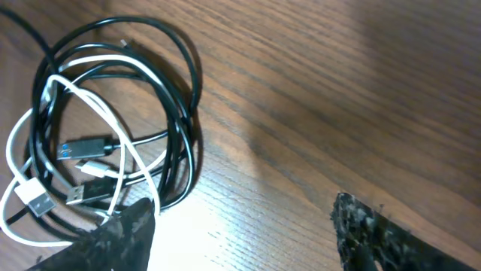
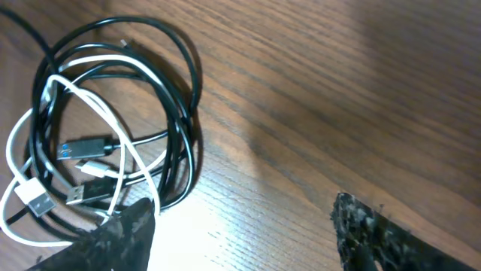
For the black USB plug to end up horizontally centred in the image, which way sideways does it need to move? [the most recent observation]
right
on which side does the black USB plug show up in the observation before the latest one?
left
